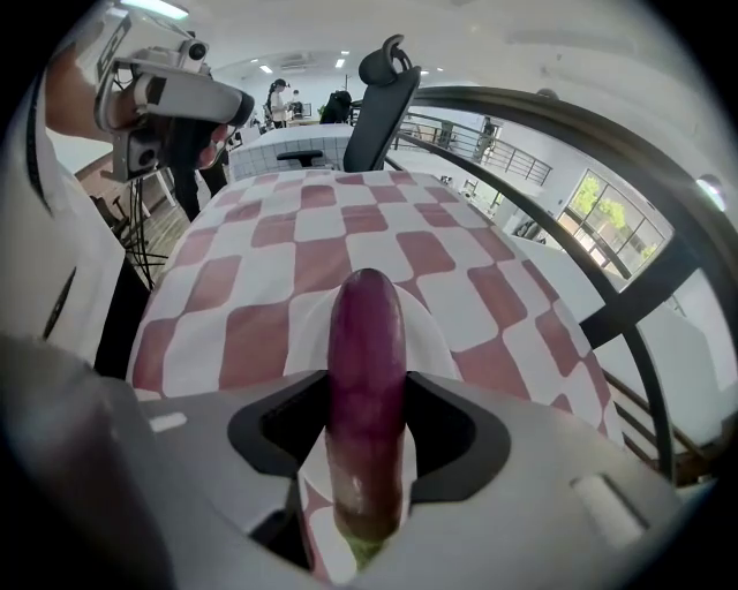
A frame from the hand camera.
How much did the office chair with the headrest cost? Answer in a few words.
Can't tell from the photo.
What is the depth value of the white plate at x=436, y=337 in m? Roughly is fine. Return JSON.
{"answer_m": 0.15}
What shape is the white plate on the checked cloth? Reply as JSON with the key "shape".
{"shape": "round"}
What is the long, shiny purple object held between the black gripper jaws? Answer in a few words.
An eggplant.
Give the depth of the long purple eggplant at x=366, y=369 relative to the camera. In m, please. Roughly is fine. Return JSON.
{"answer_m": 0.08}
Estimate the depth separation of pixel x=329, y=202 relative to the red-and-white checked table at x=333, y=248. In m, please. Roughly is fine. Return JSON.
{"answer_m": 0.07}
